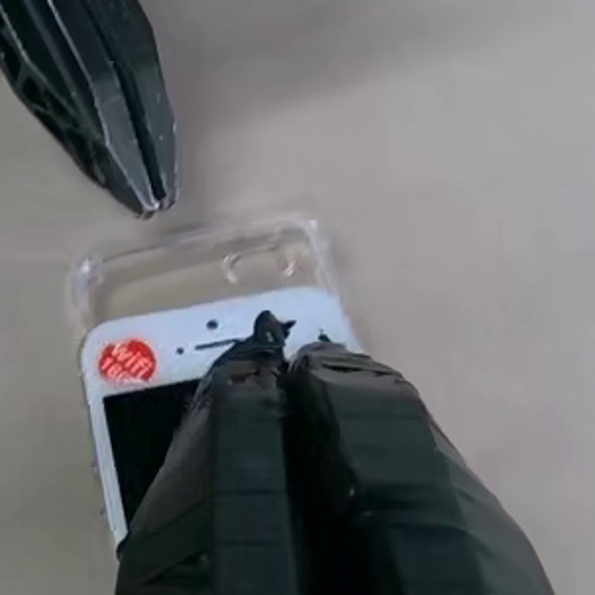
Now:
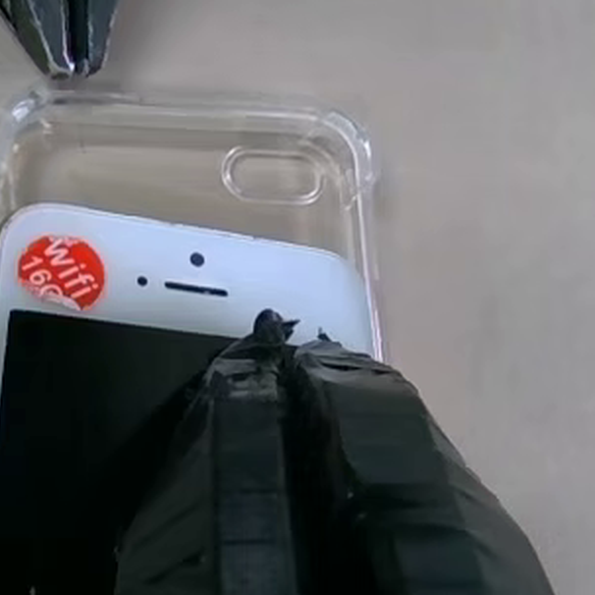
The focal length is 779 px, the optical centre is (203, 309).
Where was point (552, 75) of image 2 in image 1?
[429, 143]
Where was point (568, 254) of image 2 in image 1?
[478, 256]
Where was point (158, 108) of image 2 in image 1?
[172, 243]
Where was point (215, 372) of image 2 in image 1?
on the gripper
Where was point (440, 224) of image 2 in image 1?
[383, 262]
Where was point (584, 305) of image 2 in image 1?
[500, 287]
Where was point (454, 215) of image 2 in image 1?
[390, 253]
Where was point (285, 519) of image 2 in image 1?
on the gripper
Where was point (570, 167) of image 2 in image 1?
[460, 199]
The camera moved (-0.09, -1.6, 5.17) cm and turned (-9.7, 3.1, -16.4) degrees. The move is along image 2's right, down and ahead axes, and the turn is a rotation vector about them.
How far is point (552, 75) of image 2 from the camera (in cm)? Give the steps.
In image 1: (429, 143)
Lens distortion: small
Corrected for the turn = (429, 143) rotated by (9.7, -3.1, 16.4) degrees = (451, 73)
Disparity in x = 451 - 552 = -101 px
Pixels from centre = 451 - 203 = 248 px
Depth = (focal length × move right - pixels from centre × move ahead) / disparity = (779 × (-0.09) - 248 × 5.17) / (-101) = (-70.11 - 1282.16) / (-101) = -1352.27 / (-101) = 13.4 cm
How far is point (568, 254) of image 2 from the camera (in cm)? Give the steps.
In image 1: (478, 256)
Lens distortion: small
Corrected for the turn = (478, 256) rotated by (9.7, -3.1, 16.4) degrees = (459, 200)
Disparity in x = 459 - 568 = -109 px
Pixels from centre = 459 - 203 = 256 px
Depth = (focal length × move right - pixels from centre × move ahead) / disparity = (779 × (-0.09) - 256 × 5.17) / (-109) = (-70.11 - 1323.52) / (-109) = -1393.63 / (-109) = 12.8 cm
